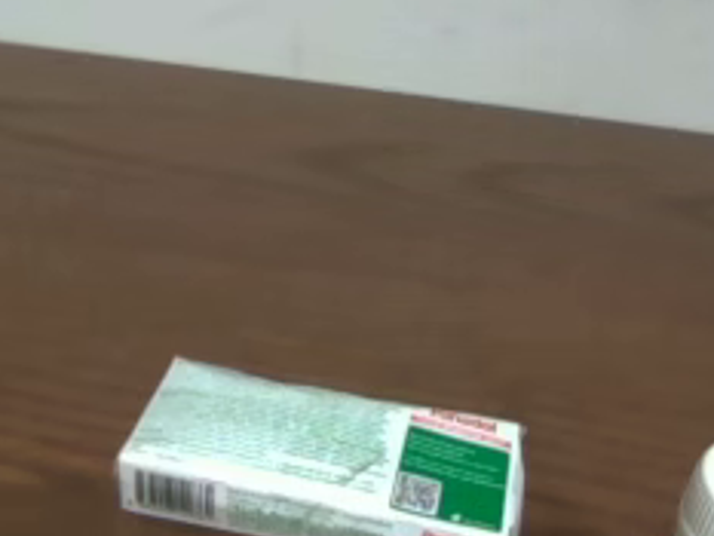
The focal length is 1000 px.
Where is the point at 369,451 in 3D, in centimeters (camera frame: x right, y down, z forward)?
(0.4, 5.7, 31.2)

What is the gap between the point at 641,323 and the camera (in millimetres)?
437

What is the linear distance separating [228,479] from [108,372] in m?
0.094

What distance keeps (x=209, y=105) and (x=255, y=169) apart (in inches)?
3.18

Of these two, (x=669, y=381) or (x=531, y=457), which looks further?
(x=669, y=381)

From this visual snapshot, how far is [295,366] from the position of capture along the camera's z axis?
39.0 cm

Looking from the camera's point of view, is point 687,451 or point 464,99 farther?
point 464,99

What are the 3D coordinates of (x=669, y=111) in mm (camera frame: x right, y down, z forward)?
(196, -98, 614)

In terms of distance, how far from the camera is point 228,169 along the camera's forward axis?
518 mm

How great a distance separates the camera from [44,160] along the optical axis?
0.510 metres

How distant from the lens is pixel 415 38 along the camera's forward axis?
0.603m

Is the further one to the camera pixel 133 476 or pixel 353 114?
pixel 353 114

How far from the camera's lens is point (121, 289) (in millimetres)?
421

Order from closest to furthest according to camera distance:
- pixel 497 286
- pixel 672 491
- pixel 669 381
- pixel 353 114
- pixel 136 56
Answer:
1. pixel 672 491
2. pixel 669 381
3. pixel 497 286
4. pixel 353 114
5. pixel 136 56

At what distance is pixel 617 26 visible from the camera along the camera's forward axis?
586 millimetres

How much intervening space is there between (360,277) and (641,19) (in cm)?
26.4

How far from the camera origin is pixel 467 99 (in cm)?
62.2

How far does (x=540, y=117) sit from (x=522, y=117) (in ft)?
0.040

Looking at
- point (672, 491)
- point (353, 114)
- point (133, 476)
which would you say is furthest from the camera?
point (353, 114)

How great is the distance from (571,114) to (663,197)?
10.5 centimetres

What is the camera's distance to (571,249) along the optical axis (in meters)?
0.485

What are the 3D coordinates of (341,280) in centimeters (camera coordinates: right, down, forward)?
(-0.6, 0.5, 44.3)

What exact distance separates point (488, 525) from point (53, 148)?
329 millimetres
